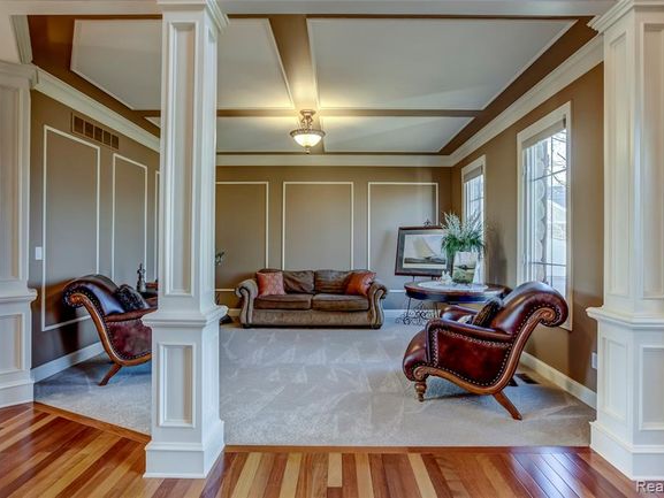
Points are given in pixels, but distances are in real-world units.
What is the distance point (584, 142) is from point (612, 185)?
1.12 meters

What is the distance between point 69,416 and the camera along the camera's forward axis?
289cm

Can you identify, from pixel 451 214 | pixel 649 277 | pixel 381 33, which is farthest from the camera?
pixel 451 214

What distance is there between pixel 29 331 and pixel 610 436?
13.8 ft

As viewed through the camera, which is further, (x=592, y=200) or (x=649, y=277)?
(x=592, y=200)

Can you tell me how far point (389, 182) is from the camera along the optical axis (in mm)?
6915

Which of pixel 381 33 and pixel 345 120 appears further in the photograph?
pixel 345 120

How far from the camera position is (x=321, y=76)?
356 centimetres

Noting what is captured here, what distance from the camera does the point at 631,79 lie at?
2186 mm

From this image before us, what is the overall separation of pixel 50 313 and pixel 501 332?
4.03 metres

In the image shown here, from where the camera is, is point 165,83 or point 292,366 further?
point 292,366

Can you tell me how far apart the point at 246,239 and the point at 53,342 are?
3484 millimetres

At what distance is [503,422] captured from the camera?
2.77m

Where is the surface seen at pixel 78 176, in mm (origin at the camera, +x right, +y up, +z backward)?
(-2661, 763, -4200)

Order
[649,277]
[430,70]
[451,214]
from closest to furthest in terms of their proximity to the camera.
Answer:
[649,277], [430,70], [451,214]

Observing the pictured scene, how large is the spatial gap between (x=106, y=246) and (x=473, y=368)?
4.20 metres

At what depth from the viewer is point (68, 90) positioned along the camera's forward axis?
12.7 feet

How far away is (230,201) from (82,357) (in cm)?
348

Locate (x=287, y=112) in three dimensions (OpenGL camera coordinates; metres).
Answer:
(-0.51, 1.56, -4.54)

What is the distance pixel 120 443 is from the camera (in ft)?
8.22

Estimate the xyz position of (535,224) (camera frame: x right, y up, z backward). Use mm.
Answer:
(2125, 252, -4115)

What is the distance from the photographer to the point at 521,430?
104 inches

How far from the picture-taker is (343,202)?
693 centimetres
